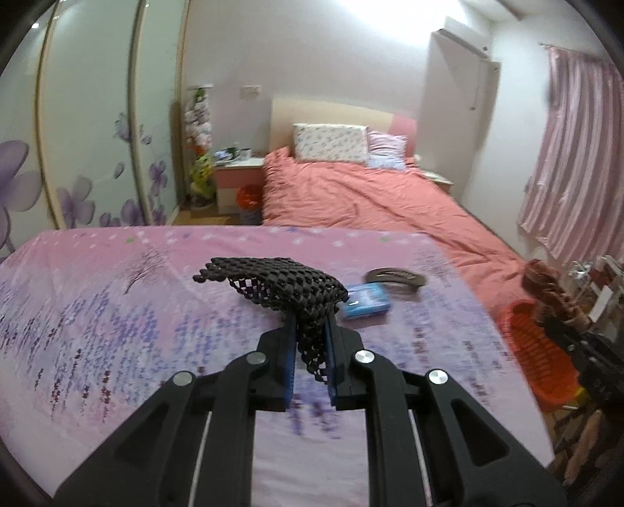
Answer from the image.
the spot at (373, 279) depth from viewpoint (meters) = 0.37
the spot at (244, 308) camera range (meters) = 0.31
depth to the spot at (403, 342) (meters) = 0.29
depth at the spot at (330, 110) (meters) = 1.82
